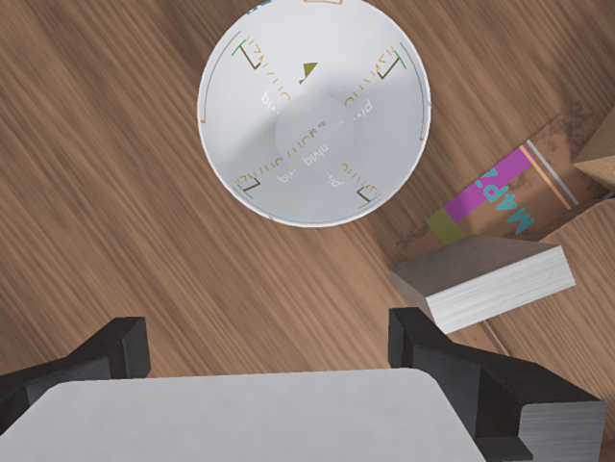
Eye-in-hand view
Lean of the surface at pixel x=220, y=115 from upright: 27°
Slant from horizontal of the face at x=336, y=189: 52°
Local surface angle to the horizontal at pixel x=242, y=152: 56°
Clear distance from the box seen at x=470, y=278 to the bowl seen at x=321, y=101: 2.3 inches
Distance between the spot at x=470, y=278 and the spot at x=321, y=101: 8.1 inches
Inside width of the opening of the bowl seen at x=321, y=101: 6.5 inches
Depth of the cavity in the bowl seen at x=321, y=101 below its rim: 3.0 inches
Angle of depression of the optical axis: 87°
